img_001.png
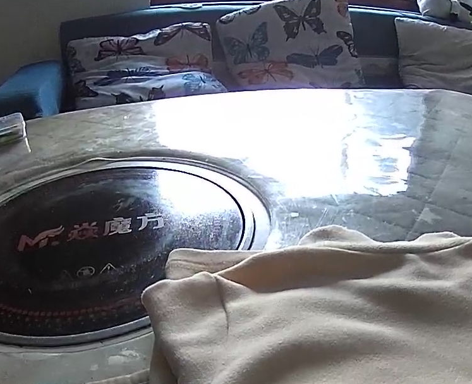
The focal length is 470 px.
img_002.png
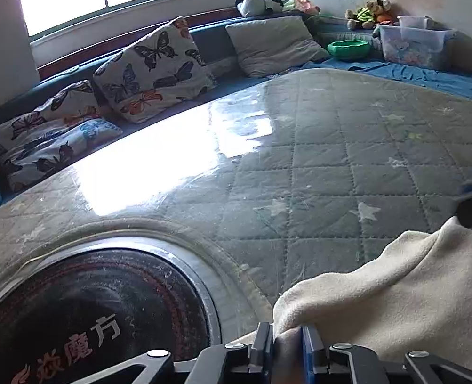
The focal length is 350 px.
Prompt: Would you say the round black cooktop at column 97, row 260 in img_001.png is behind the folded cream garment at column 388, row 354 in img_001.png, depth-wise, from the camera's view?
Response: Yes.

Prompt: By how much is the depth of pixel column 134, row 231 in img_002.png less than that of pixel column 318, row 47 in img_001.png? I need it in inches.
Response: 68.9 inches.

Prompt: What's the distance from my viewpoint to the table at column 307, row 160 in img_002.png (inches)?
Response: Roughly 13.8 inches.

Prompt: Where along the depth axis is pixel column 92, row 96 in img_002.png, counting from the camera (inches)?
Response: Roughly 68.5 inches.

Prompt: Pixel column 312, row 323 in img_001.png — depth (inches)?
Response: Roughly 8.1 inches.

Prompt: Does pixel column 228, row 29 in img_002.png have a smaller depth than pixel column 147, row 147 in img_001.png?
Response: No.

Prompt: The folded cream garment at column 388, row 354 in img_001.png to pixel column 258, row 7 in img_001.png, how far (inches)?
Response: Roughly 79.1 inches.

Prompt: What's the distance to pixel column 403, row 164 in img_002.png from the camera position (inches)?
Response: Roughly 12.3 inches.

